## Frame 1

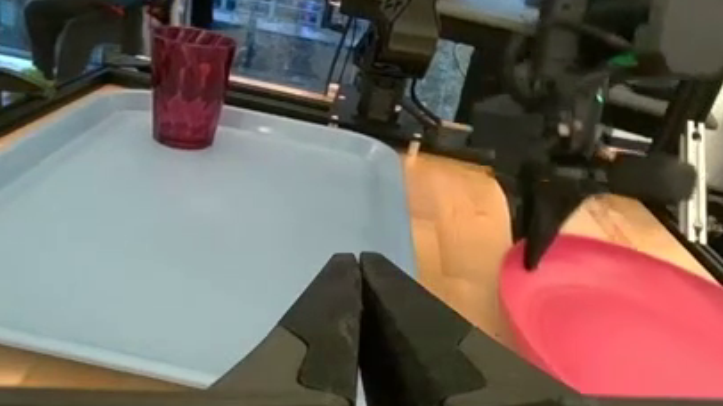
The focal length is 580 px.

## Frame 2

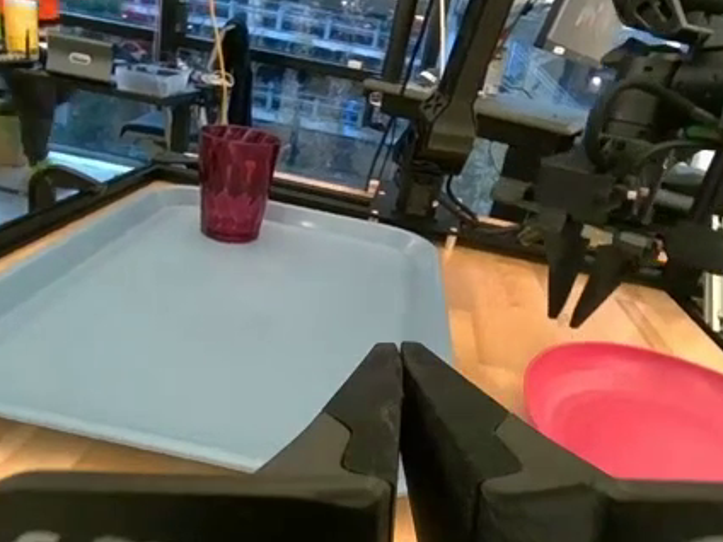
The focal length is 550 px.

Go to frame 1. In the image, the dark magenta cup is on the left.
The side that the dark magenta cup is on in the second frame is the left.
